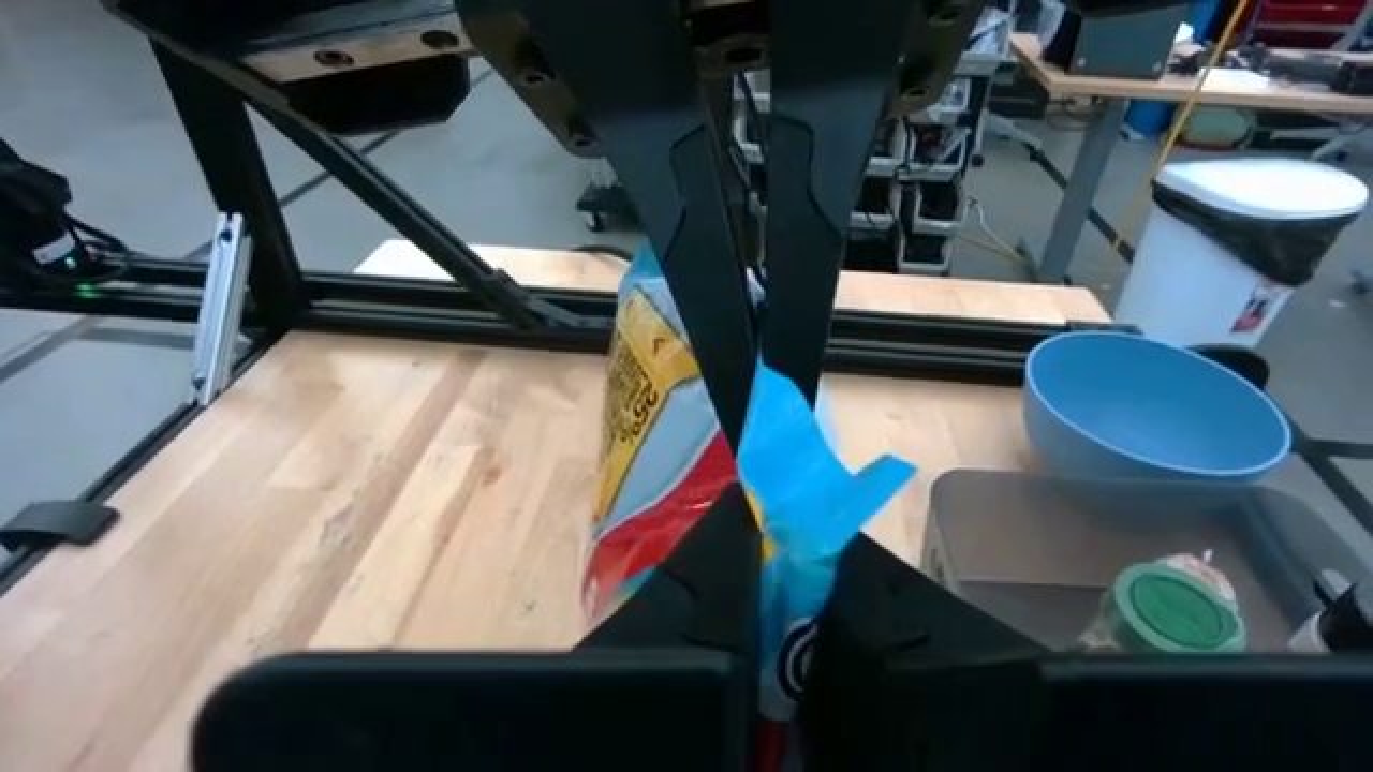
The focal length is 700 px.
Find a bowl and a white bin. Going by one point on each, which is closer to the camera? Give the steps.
Bowl: at (1142, 414), depth ≈ 48.2 cm
White bin: at (1198, 299), depth ≈ 175.2 cm
Depths: 48.2 < 175.2
Closer: bowl
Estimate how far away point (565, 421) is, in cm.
51.8
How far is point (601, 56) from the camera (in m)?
0.094
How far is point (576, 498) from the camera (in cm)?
45.3
